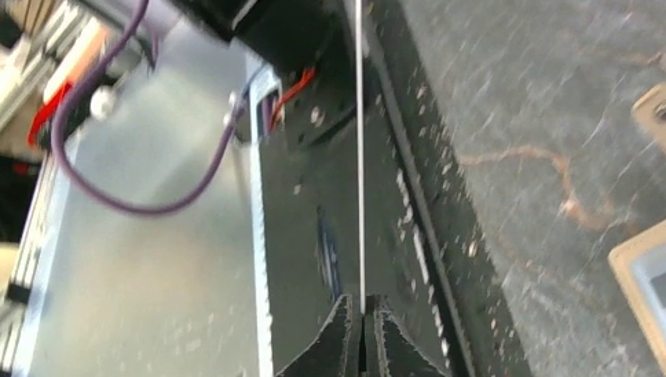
Which is closest to the camera between the surface at 652,172 and the surface at 164,92? The surface at 652,172
I'm trying to figure out if the surface at 501,158 or the surface at 33,130 is closer to the camera. Which? The surface at 501,158
Note to self: check how much farther the surface at 238,219 is from the camera than the surface at 472,200. No need to be exact. Roughly 149 mm
Can you estimate how far the surface at 125,157 is from the surface at 238,219? No need to be exact. Roughly 295 mm
does the surface at 125,157 exceed 310 mm in distance from the camera
True or false? True
Measure the surface at 501,158 to the surface at 33,130, straight line. No need to be exact. Roughly 822 mm
Find the real distance, not the image one, between the surface at 652,172 and the surface at 164,92. No need to be exact. Roughly 571 mm
